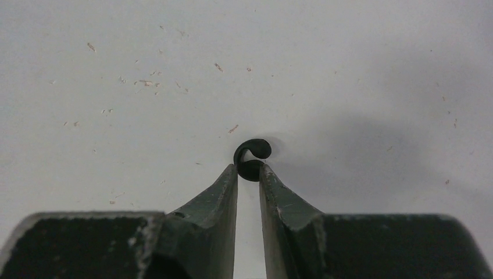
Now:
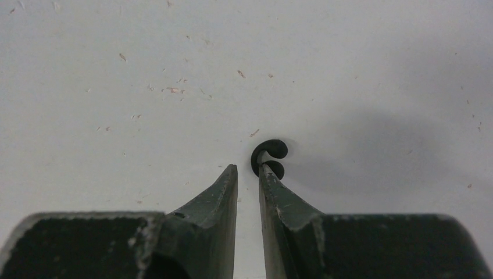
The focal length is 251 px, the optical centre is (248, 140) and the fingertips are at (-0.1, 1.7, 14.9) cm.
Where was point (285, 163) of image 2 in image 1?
[267, 161]
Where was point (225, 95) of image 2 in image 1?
[202, 88]
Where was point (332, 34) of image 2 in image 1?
[312, 28]
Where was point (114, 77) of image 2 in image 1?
[82, 68]
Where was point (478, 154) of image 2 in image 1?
[454, 151]
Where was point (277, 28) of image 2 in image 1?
[255, 21]
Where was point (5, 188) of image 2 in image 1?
out of view
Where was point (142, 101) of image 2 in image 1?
[113, 94]
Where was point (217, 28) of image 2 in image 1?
[193, 19]
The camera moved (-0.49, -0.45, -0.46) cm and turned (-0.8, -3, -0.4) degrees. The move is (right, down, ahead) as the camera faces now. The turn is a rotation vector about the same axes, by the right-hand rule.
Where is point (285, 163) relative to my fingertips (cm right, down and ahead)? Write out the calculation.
Match in image 1: (267, 161)
Lens distortion: small
Corrected for the turn = (267, 161) rotated by (0.8, 3, 0.4) degrees = (280, 158)
Disparity in x = 280 − 285 = -5 px, too small to triangulate
Depth by eye ≈ 17.1 cm
Right of the camera = (x − centre x) × depth / focal length = (285 − 248) × 17.1 / 251 = 2.5 cm
Down from the camera = (y − centre y) × depth / focal length = (163 − 140) × 17.1 / 251 = 1.6 cm
Offset = (right, down, depth) − fingertips = (2.5, 1.6, 17.1) − (-0.1, 1.7, 14.9) = (2.6, -0.1, 2.2) cm
Would closing now pinch that exact spot? maybe
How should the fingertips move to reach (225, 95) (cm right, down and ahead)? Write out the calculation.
Match in image 1: (202, 88)
Lens distortion: small, but the point shifts too little to triangulate reliably
Depth by eye ≈ 14.6 cm
Right of the camera = (x − centre x) × depth / focal length = (225 − 248) × 14.6 / 251 = -1.3 cm
Down from the camera = (y − centre y) × depth / focal length = (95 − 140) × 14.6 / 251 = -2.6 cm
Offset = (right, down, depth) − fingertips = (-1.3, -2.6, 14.6) − (-0.1, 1.7, 14.9) = (-1.2, -4.3, -0.3) cm
Would closing now pinch that exact spot? no
